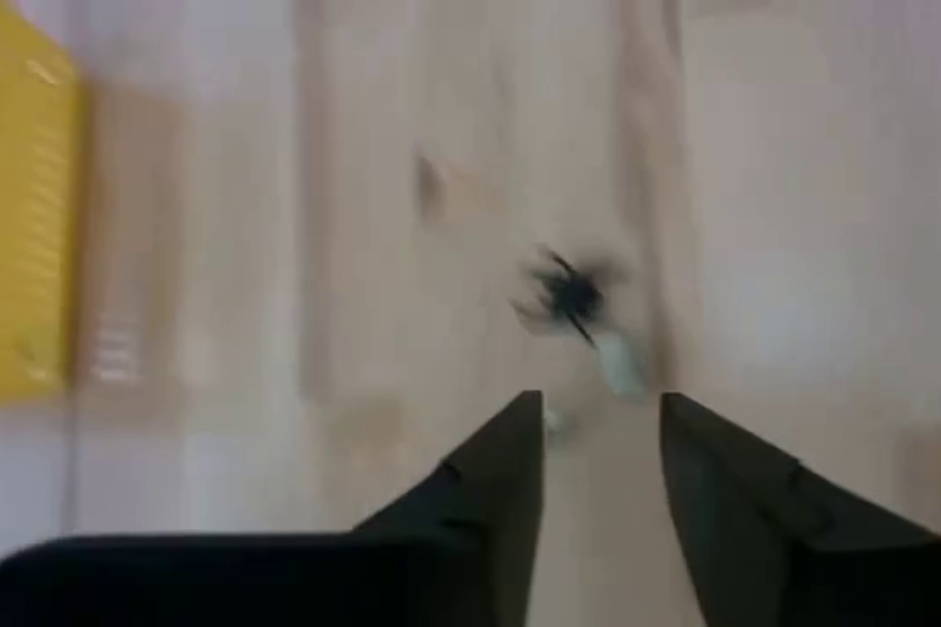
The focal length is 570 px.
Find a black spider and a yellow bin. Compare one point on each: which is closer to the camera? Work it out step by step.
Black spider: at (572, 298), depth ≈ 17.0 cm
Yellow bin: at (33, 77), depth ≈ 19.3 cm
Compare the depths: 17.0 < 19.3
Answer: black spider
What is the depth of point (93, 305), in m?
0.20
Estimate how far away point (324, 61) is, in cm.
19.6
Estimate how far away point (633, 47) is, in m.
0.17
